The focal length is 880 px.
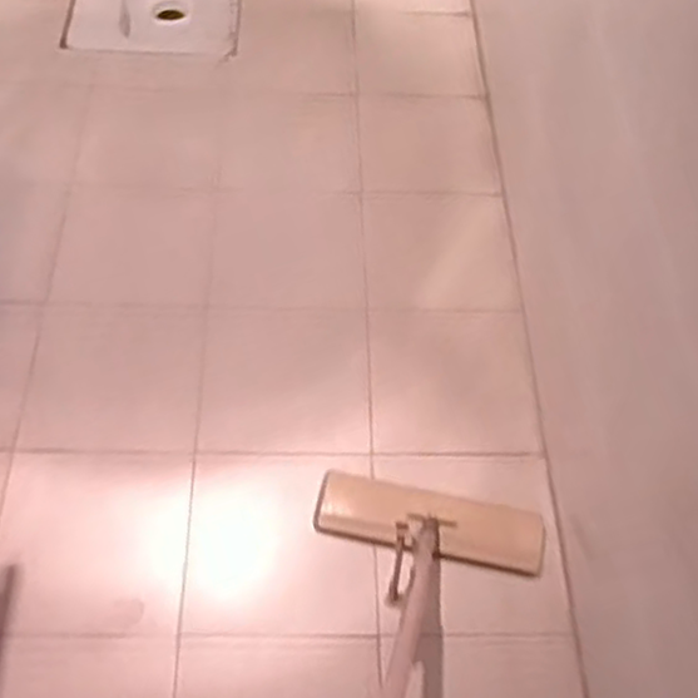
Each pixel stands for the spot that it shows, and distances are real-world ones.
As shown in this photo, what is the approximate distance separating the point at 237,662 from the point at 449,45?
1551 millimetres

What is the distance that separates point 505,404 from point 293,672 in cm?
61.5

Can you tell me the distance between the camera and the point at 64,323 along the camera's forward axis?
1.729 meters

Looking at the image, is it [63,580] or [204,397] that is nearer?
[63,580]

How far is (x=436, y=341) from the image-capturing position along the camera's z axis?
176.0 cm

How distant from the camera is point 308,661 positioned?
4.585ft

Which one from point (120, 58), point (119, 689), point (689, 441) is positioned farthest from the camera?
point (120, 58)

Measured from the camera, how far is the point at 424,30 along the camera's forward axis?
2235 millimetres

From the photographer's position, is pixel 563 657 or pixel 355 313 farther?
pixel 355 313

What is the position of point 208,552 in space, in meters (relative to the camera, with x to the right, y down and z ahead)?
(-0.234, 0.338, 1.483)

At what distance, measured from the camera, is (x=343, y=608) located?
1.442m

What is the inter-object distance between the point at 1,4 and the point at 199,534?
1.552 metres

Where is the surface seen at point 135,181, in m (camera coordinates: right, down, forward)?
(-0.473, -0.373, 1.940)

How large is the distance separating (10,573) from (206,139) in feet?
3.484

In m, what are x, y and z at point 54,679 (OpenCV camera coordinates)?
(-0.449, 0.503, 1.360)

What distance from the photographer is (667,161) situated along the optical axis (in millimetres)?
1095

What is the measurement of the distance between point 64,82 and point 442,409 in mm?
1251

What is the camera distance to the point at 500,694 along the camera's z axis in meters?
1.393

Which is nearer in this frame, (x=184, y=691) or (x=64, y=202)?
(x=184, y=691)

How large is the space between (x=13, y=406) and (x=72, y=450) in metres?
0.143

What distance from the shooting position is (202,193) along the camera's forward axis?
1.956 m

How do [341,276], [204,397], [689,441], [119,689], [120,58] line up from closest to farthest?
[689,441]
[119,689]
[204,397]
[341,276]
[120,58]

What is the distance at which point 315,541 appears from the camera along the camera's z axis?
150.0 centimetres
